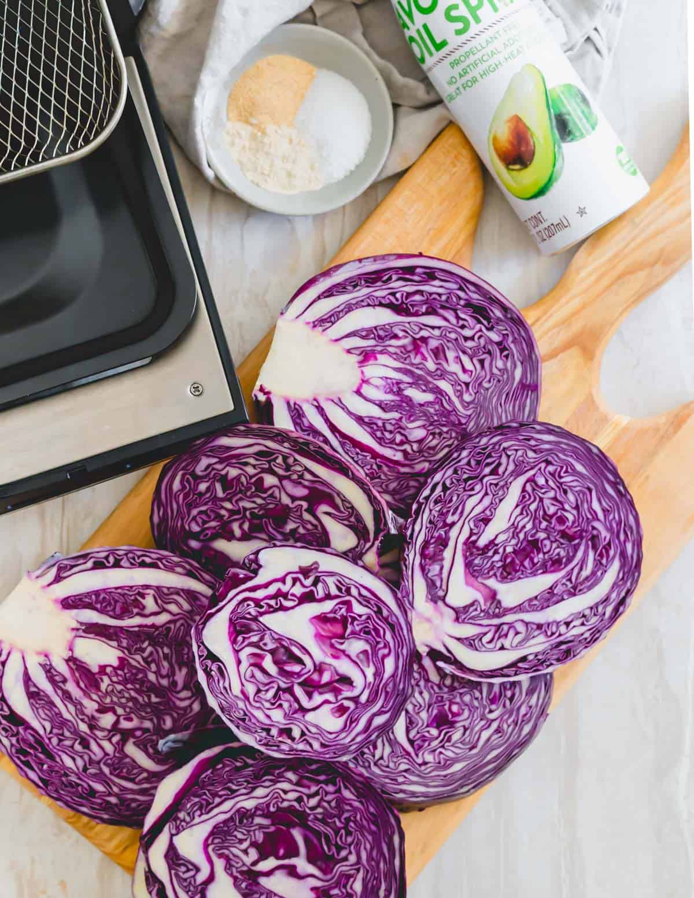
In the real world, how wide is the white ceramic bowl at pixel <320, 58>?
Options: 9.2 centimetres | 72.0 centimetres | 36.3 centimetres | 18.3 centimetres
9.2 centimetres
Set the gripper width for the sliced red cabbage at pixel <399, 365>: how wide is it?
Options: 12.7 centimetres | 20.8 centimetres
12.7 centimetres
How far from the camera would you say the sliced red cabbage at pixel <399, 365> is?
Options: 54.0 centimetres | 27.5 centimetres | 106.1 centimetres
54.0 centimetres
